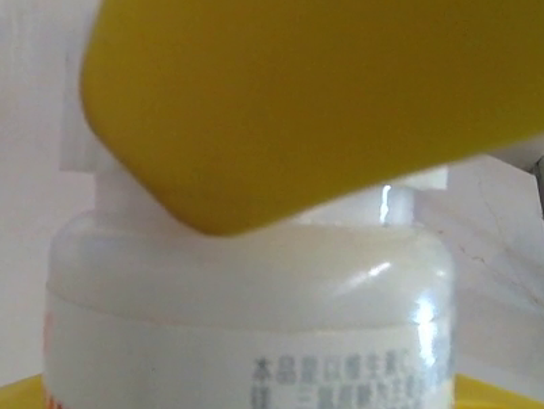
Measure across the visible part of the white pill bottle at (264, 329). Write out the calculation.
True size ~ 4.4 cm
Endpoints: (47, 325), (450, 333)
Size in pixels = sqrt((450 - 47)**2 + (333 - 325)**2) = 403 px
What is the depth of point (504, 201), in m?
0.549
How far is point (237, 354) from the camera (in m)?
0.048
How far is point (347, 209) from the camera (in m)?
0.056
